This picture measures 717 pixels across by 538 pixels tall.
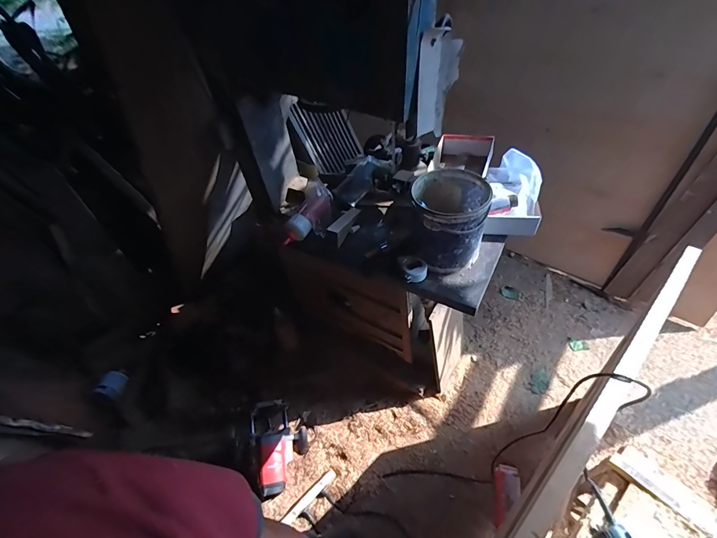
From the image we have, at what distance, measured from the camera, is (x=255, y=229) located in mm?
1777

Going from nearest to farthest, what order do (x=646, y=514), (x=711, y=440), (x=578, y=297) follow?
(x=646, y=514)
(x=711, y=440)
(x=578, y=297)

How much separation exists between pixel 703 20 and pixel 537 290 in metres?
1.31

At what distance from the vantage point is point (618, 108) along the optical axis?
172.0 cm

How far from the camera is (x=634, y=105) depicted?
1.67 meters

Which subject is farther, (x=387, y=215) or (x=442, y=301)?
(x=387, y=215)

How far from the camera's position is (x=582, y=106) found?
182.5cm

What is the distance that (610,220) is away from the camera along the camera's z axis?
179.0 centimetres

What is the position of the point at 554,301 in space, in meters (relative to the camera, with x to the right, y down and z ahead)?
(1.043, 0.172, 1.832)

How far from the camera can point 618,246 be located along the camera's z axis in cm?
177.1

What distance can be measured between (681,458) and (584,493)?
656mm

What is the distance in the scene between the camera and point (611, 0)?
161.2cm

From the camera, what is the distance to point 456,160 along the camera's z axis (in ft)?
3.63

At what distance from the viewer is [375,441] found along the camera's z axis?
1433 mm

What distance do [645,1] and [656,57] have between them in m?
0.25

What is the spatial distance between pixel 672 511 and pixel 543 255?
1.43 m

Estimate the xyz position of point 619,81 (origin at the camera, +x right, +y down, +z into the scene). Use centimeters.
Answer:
(128.2, -91.8, 169.4)

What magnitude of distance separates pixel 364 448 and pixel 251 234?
1.15 m

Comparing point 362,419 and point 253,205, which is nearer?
point 362,419

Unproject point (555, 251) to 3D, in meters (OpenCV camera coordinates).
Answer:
(1.132, -0.100, 1.983)

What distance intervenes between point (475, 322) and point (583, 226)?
0.81 m

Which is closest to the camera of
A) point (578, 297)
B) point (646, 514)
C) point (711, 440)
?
point (646, 514)

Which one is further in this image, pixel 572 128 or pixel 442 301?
pixel 572 128
